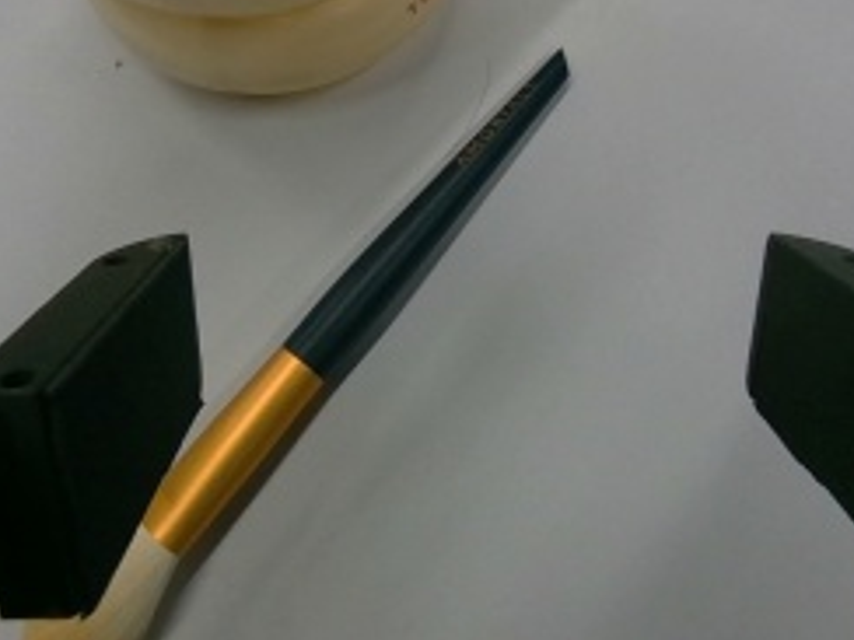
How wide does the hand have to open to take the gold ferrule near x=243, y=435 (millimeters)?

13 millimeters

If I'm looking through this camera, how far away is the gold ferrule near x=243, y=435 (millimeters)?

162 millimeters

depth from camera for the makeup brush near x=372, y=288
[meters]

0.176 meters

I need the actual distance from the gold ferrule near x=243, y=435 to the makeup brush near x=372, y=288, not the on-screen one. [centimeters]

4.3 centimeters

